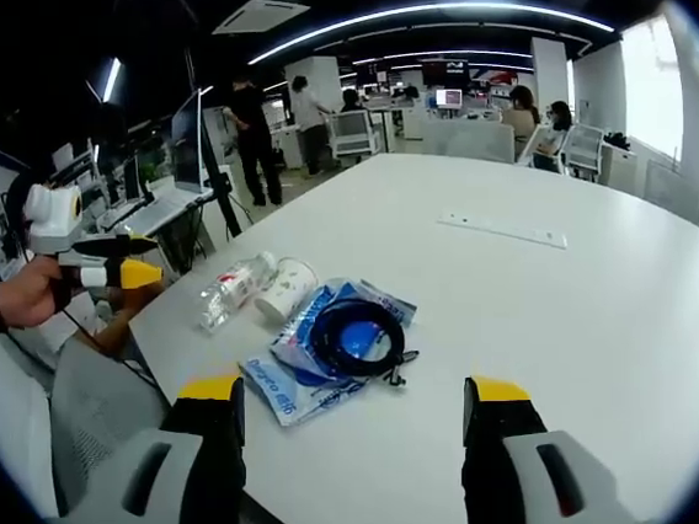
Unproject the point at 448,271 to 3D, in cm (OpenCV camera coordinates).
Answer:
(16.1, 1.5, 40.1)

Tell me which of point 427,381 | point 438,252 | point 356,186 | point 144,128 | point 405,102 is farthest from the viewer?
point 405,102

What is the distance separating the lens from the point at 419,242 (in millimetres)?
484

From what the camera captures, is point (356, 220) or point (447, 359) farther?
point (356, 220)

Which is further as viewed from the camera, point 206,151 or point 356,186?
point 356,186

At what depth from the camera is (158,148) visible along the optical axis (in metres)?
3.364

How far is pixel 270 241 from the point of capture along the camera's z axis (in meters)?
0.585

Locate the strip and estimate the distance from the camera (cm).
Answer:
[503, 231], 47.1 cm

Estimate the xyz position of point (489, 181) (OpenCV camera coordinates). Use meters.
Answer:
(0.443, -0.256, 0.713)

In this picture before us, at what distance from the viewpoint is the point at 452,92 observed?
262.0 cm

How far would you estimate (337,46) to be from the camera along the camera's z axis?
4.015 metres

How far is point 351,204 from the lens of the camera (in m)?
0.687

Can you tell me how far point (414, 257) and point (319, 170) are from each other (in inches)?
144.49

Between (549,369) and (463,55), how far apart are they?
226.23 inches

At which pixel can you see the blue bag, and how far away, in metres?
(316,352), 0.271 metres

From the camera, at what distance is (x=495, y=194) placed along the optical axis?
62.5cm

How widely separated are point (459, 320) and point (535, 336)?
0.365 ft

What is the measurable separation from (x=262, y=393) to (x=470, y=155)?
1.183 m

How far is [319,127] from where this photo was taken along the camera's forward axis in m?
3.472
